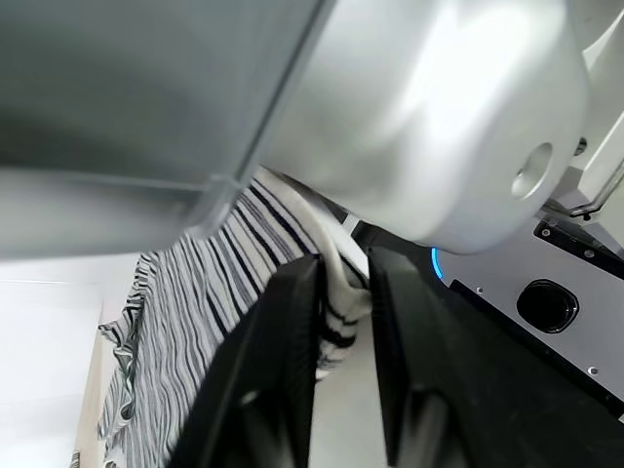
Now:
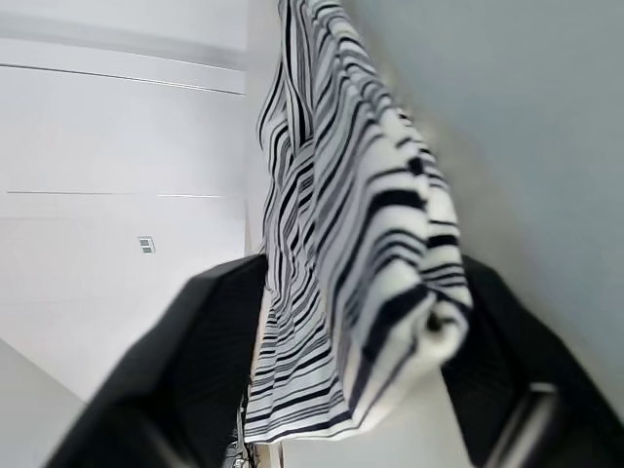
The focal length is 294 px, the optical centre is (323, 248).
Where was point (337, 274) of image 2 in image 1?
moved
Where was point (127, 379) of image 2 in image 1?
on the gripper
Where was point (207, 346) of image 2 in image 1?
on the gripper
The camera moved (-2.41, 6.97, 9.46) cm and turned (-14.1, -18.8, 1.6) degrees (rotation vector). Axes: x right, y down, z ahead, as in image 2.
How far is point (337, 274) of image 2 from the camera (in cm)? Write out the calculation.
Match in image 1: it moved, so can't triangulate
Estimated depth ≈ 8.1 cm
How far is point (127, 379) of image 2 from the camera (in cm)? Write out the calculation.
Match in image 1: it moves with the camera, so can't triangulate
Estimated depth ≈ 5.2 cm
